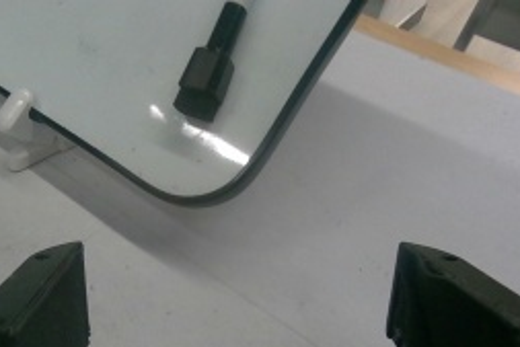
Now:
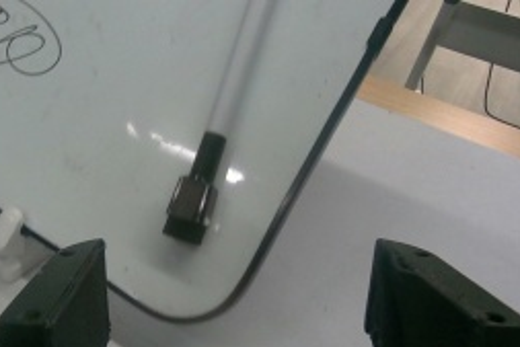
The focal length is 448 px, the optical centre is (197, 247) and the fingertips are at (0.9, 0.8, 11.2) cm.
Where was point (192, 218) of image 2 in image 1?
[204, 89]
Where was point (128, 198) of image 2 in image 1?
[140, 78]
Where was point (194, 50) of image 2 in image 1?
out of view
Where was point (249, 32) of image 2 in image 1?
out of view
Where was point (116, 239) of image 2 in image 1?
[125, 119]
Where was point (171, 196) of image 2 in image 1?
[185, 68]
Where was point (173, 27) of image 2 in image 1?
out of view
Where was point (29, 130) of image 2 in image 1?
[44, 15]
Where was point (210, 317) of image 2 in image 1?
[217, 198]
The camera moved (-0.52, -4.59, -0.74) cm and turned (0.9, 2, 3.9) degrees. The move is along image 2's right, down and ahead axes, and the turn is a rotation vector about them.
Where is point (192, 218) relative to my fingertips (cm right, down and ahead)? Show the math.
Same point in image 1: (204, 89)
Lens distortion: small
With the camera's turn undone = (204, 89) rotated by (-0.9, -2, -3.9) degrees = (178, 97)
Parallax in y = 97 - 218 = -121 px
Pixels from centre = 97 - 247 = -150 px
Depth = (focal length * move down - pixels from centre * move ahead) / parallax = (448 * (-4.59) - (-150) * (-0.74)) / (-121) = (-2056.32 - 111) / (-121) = -2167.32 / (-121) = 17.9 cm
Right of the camera = (x - centre x) * depth / focal length = (192 - 197) * 17.9 / 448 = -0.2 cm
Down from the camera = (y - centre y) * depth / focal length = (218 - 247) * 17.9 / 448 = -1.2 cm
From the fingertips = (right, down, depth) - fingertips = (-0.2, -1.2, 17.9) - (0.9, 0.8, 11.2) = (-1.1, -2.0, 6.7) cm
Between the fingers? no
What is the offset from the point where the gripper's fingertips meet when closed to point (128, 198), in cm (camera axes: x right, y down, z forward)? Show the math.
Same point in image 1: (140, 78)
Lens distortion: small
With the camera's turn undone = (140, 78) rotated by (-0.9, -2, -3.9) degrees = (113, 90)
Parallax in y = 90 - 198 = -108 px
Pixels from centre = 90 - 247 = -157 px
Depth = (focal length * move down - pixels from centre * move ahead) / parallax = (448 * (-4.59) - (-157) * (-0.74)) / (-108) = (-2056.32 - 116.18) / (-108) = -2172.5 / (-108) = 20.1 cm
Right of the camera = (x - centre x) * depth / focal length = (128 - 197) * 20.1 / 448 = -3.1 cm
Down from the camera = (y - centre y) * depth / focal length = (198 - 247) * 20.1 / 448 = -2.2 cm
From the fingertips = (right, down, depth) - fingertips = (-3.1, -2.2, 20.1) - (0.9, 0.8, 11.2) = (-4.0, -3.0, 8.9) cm
Between the fingers? no
